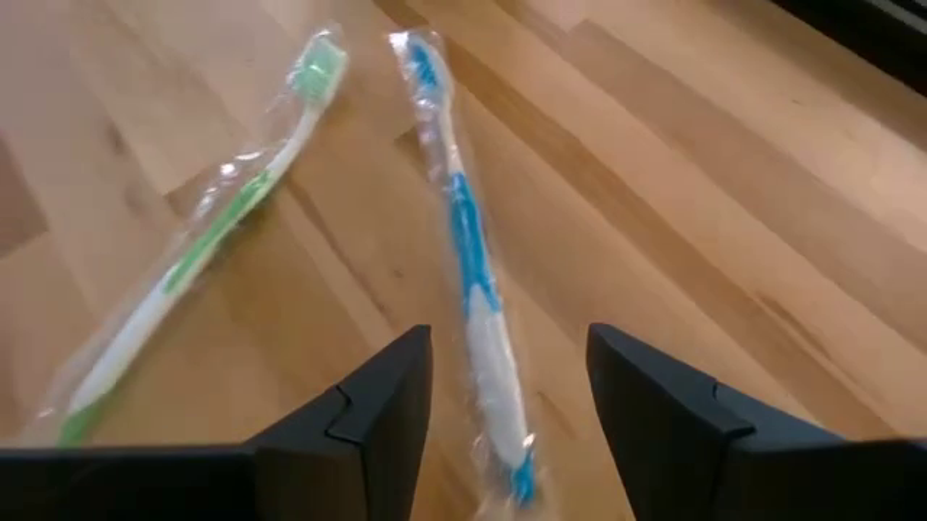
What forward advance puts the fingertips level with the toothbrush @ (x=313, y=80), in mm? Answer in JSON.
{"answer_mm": 133}

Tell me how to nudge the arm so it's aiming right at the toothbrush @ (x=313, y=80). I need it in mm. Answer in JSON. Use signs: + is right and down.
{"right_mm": -84, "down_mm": -58}

